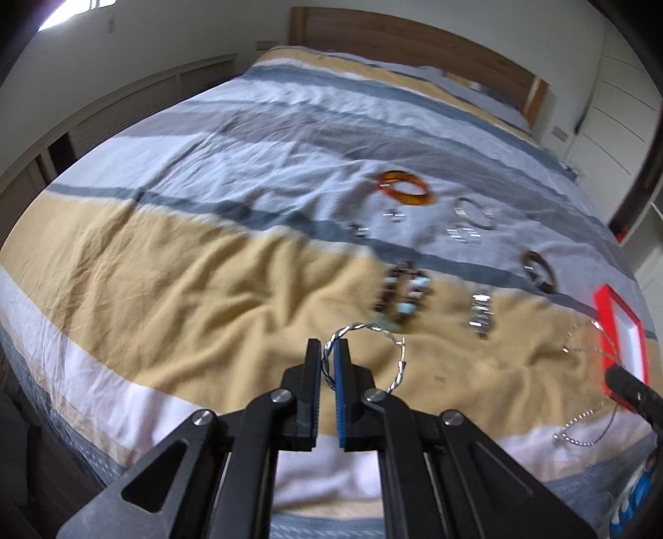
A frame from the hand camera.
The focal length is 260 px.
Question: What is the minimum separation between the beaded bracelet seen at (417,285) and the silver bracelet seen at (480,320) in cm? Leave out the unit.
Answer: 5.4

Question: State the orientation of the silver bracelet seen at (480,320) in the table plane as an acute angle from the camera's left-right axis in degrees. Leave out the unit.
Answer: 64

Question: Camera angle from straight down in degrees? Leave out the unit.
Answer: 39

